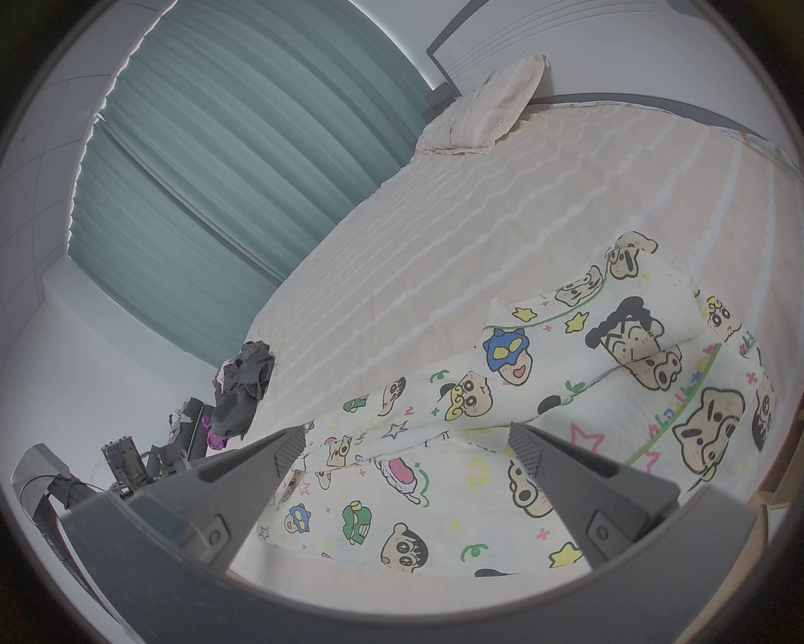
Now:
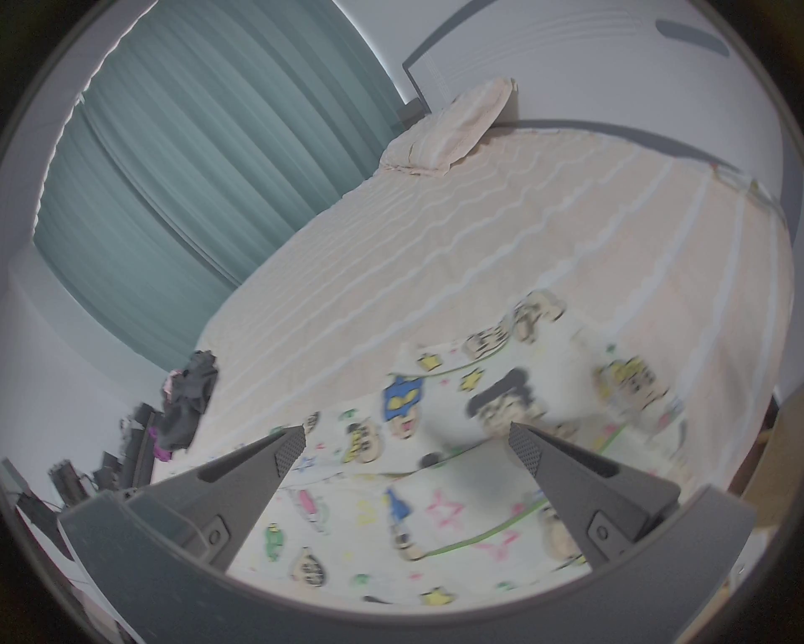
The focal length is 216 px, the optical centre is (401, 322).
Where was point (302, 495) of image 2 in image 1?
[395, 465]
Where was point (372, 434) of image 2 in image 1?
[477, 388]
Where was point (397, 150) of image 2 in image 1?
[434, 133]
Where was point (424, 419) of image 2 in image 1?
[537, 363]
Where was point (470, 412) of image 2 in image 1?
[591, 345]
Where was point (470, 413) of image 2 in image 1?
[591, 345]
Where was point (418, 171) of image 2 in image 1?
[461, 150]
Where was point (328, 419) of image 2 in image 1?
[415, 384]
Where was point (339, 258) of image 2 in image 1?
[395, 237]
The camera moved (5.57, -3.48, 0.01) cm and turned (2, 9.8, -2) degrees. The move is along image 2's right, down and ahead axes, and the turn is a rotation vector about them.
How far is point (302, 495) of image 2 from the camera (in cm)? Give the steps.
Same point in image 1: (395, 465)
Lens distortion: too large to triangulate
Depth ~ 16.6 cm
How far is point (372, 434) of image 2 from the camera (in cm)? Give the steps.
Same point in image 1: (477, 388)
Lens distortion: too large to triangulate
Depth ~ 16.9 cm
